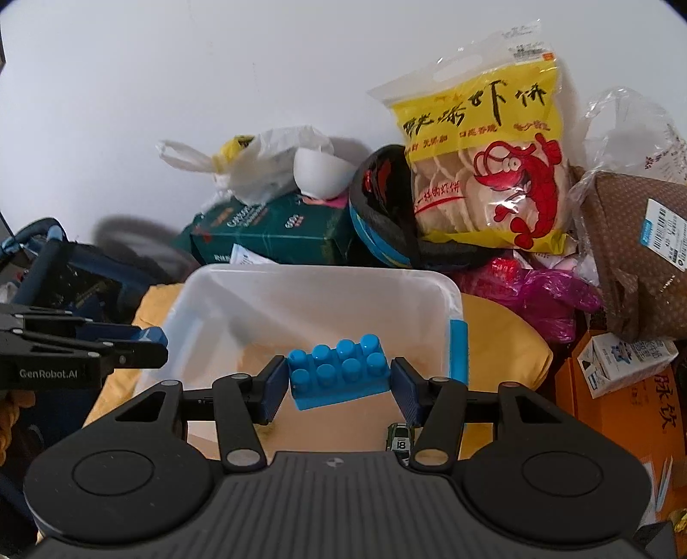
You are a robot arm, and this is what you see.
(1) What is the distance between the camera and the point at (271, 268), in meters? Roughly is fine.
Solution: About 0.31 meters from the camera.
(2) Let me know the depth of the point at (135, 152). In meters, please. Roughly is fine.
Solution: Roughly 0.63 meters from the viewpoint.
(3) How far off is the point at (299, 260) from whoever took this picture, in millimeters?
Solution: The depth is 464 millimeters.
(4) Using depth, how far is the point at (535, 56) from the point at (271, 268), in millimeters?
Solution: About 414 millimeters.
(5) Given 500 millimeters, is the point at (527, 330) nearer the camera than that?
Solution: yes
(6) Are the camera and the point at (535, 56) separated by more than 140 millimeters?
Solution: yes
